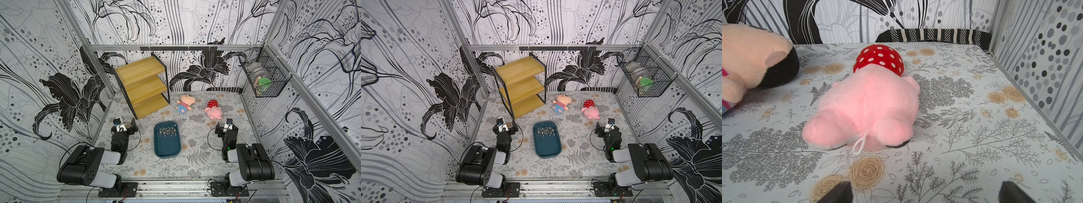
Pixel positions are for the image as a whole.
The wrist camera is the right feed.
How do I reposition the tool tip sideways and up or down so it's aimed at the pink plush at (868, 104)?
Answer: 0.056 m left, 0.011 m up
Along the approach direction, how far must the gripper still advance to reach the pink plush at (868, 104)?
Answer: about 0.075 m
